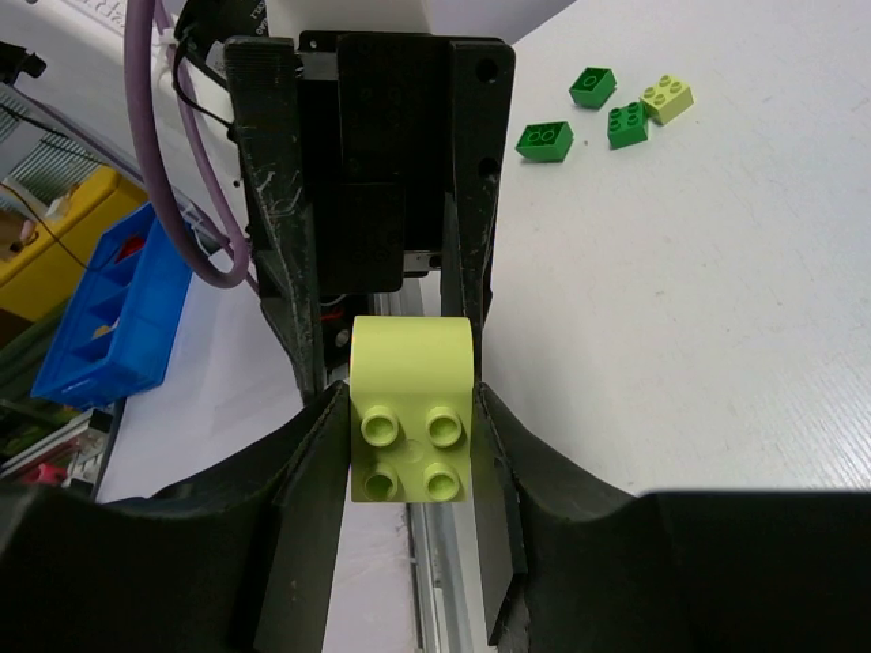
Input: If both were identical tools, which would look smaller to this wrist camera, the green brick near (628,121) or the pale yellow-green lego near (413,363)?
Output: the green brick
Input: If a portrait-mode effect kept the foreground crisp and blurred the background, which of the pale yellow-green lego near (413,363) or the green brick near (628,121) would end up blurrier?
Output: the green brick
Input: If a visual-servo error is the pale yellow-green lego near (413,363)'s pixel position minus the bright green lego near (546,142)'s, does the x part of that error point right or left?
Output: left
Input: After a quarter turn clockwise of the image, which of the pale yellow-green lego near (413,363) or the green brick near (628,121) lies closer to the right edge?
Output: the green brick
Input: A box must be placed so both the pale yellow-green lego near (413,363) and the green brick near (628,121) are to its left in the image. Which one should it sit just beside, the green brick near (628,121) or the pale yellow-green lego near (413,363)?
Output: the green brick
